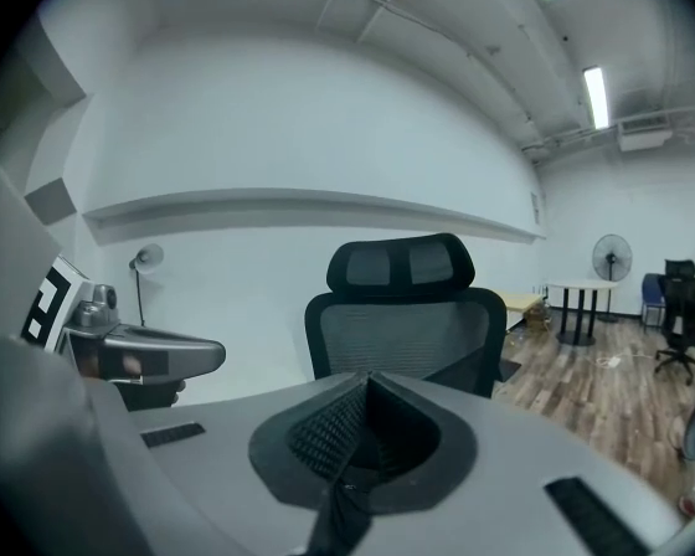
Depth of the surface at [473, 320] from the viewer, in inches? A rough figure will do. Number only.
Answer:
15
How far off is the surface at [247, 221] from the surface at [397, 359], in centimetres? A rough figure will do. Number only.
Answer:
94
